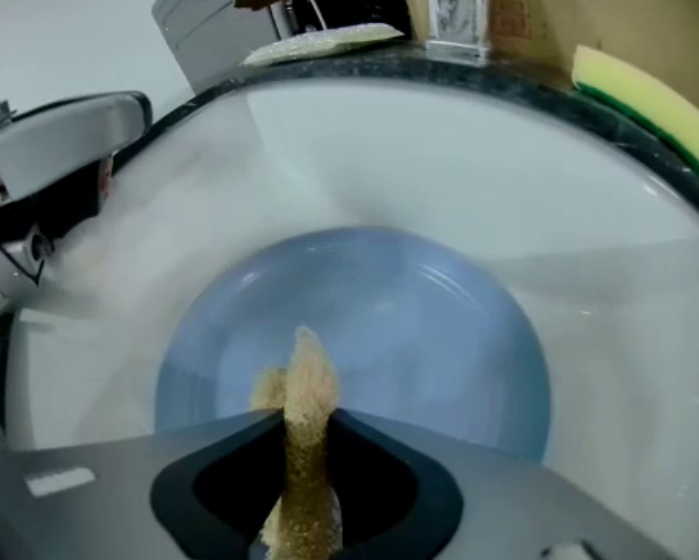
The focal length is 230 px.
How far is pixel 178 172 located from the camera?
0.192 metres

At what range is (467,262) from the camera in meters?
0.182

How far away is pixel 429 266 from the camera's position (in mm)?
199

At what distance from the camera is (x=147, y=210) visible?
17.8 cm

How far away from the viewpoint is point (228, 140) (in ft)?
0.713

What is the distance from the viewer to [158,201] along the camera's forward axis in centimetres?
18.4

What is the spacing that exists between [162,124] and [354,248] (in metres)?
0.231

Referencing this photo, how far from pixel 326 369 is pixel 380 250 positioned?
0.135 metres

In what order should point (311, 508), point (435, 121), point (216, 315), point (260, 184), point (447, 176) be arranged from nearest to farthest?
point (311, 508) → point (435, 121) → point (447, 176) → point (216, 315) → point (260, 184)

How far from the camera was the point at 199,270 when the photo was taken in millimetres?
206

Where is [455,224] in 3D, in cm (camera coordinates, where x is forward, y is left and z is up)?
(17.7, -8.3, 4.4)

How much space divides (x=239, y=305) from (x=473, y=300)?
19.5 centimetres

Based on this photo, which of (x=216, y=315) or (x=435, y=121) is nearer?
(x=435, y=121)

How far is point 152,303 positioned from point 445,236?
0.927ft

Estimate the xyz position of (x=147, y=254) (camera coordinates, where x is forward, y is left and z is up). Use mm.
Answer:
(182, 203, 29)

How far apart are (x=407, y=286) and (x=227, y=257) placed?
7.09 inches

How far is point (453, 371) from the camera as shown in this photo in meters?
0.168

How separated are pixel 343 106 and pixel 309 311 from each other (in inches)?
6.85

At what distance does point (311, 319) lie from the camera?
196 mm

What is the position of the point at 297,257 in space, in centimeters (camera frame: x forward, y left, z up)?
(21.0, 4.8, 2.1)

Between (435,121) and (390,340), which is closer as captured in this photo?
(435,121)

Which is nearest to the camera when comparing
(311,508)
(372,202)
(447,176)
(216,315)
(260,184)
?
(311,508)

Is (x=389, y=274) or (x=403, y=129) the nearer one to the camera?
(x=403, y=129)
